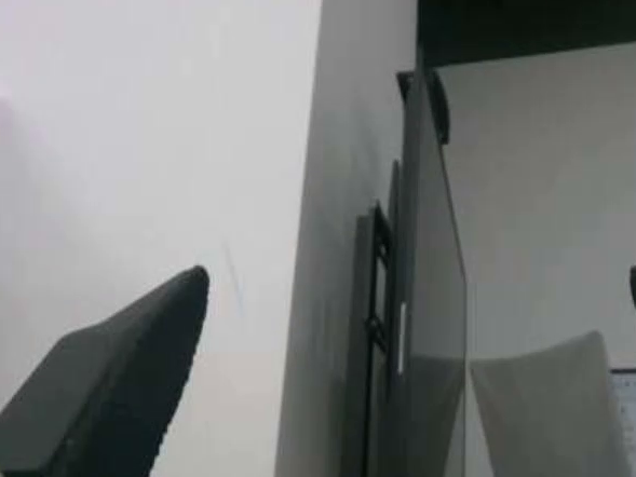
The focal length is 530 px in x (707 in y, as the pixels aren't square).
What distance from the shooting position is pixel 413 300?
0.661 meters

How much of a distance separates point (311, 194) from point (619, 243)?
2.010 meters

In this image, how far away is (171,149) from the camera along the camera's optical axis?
3.125ft

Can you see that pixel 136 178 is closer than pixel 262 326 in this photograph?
No

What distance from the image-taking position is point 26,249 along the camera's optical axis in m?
1.018

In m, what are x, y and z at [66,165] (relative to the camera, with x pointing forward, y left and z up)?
(1.029, 0.463, 0.102)

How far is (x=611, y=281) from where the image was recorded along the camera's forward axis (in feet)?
7.602

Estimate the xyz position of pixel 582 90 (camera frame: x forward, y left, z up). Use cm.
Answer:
(257.2, -137.1, 57.7)

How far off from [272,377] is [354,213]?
1.204 ft

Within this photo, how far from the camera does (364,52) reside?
3.748ft

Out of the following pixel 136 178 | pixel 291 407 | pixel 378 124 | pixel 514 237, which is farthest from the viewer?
pixel 514 237

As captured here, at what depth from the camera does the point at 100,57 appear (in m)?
1.062

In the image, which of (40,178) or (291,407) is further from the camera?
(40,178)

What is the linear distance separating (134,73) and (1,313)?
40.0 cm

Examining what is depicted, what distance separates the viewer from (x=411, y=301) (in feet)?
2.159

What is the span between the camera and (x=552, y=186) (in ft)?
8.234

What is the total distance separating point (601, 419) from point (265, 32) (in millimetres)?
894

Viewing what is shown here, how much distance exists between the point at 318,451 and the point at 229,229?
0.311 meters

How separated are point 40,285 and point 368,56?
2.391ft

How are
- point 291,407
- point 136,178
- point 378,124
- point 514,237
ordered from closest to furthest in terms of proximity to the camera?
point 291,407 → point 136,178 → point 378,124 → point 514,237

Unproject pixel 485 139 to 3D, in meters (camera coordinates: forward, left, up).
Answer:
(2.696, -0.888, 0.392)

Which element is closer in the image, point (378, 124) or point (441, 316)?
point (441, 316)

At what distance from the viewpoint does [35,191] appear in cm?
104.2
